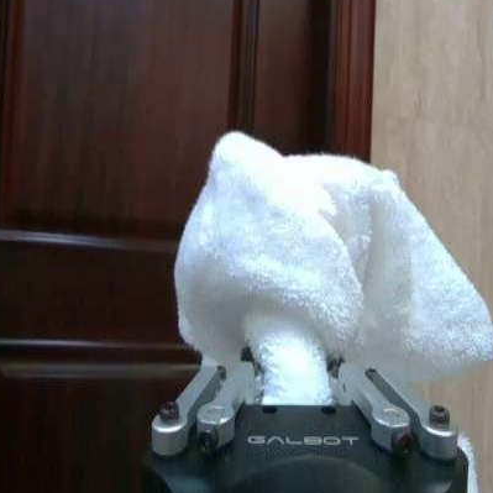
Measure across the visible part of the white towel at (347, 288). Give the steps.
Real size ≈ 17.8 cm
Edge pixels: (179, 250), (491, 322)
Size in pixels = √((491 − 179)² + (322 − 250)²) = 320 px
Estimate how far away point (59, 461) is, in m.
0.721
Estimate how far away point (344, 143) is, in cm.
70.7
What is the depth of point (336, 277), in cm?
19.7
